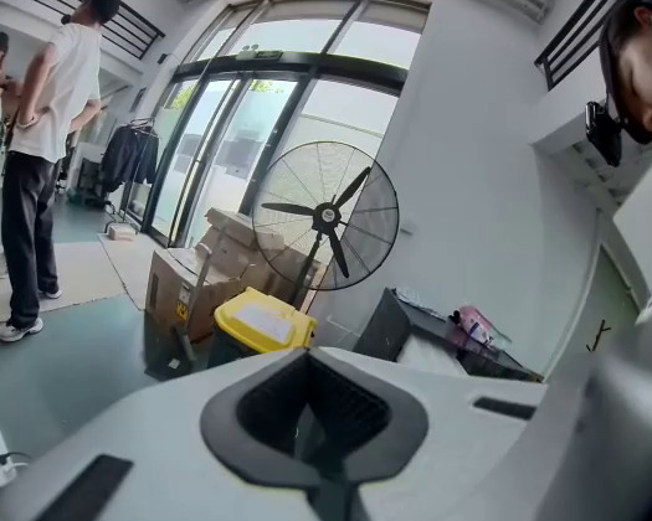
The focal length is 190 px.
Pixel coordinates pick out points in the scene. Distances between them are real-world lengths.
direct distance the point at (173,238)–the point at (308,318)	204 cm.
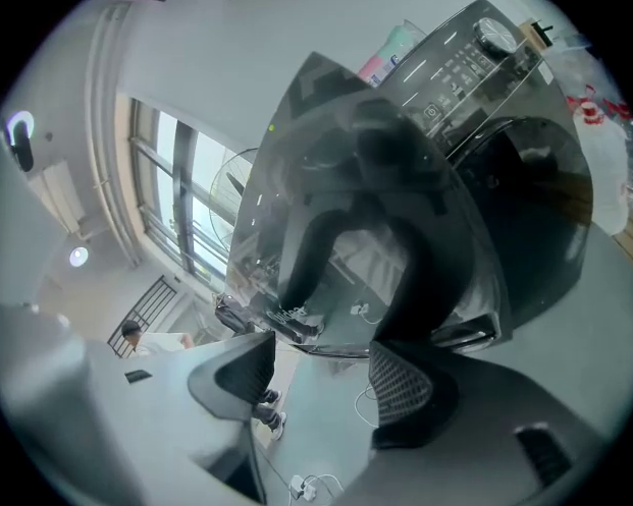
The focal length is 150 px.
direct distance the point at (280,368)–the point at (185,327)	408 cm.
